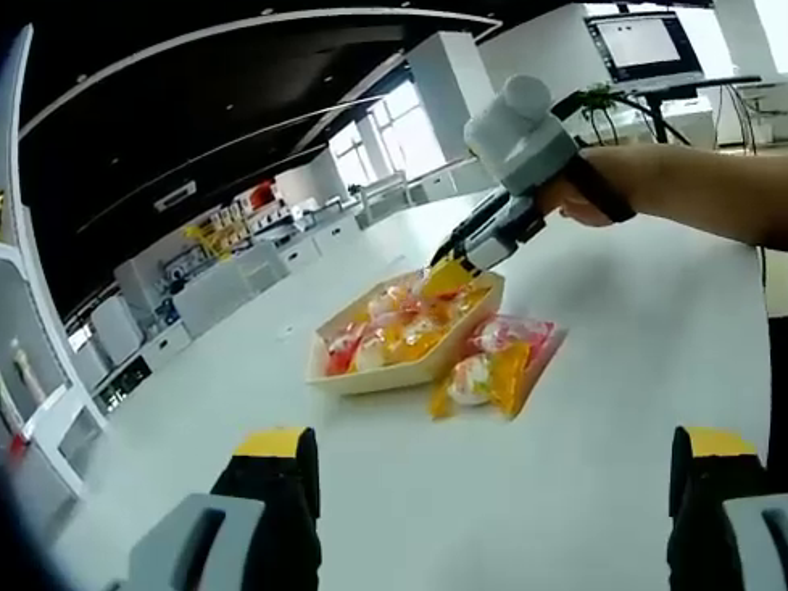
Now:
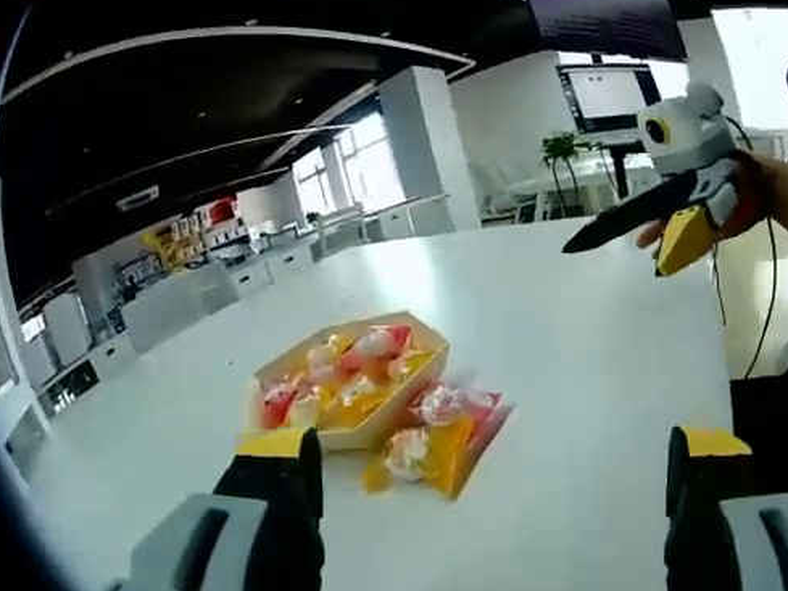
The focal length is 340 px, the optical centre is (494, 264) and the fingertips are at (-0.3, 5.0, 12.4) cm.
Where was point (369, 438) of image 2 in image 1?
[431, 371]
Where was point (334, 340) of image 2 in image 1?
[392, 290]
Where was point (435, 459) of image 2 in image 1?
[497, 381]
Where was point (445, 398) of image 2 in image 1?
[503, 327]
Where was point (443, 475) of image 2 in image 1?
[504, 396]
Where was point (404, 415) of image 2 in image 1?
[464, 346]
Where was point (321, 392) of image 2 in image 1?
[385, 334]
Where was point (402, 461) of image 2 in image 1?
[465, 386]
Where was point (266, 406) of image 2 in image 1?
[331, 356]
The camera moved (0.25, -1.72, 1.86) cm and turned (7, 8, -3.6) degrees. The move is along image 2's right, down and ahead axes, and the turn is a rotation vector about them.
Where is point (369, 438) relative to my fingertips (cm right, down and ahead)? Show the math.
Match in image 1: (431, 371)
Lens distortion: too large to triangulate
Depth ≈ 19.5 cm
Right of the camera ≈ -8.3 cm
Down from the camera ≈ 11.6 cm
Offset = (right, down, depth) - fingertips = (-8.3, 11.6, 19.5) - (-0.3, 5.0, 12.4) = (-8.0, 6.6, 7.1) cm
Between the fingers? no
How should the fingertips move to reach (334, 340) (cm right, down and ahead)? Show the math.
Match in image 1: (392, 290)
Lens distortion: too large to triangulate
Depth ≈ 31.8 cm
Right of the camera ≈ -16.5 cm
Down from the camera ≈ 7.8 cm
Offset = (right, down, depth) - fingertips = (-16.5, 7.8, 31.8) - (-0.3, 5.0, 12.4) = (-16.2, 2.8, 19.4) cm
Between the fingers? no
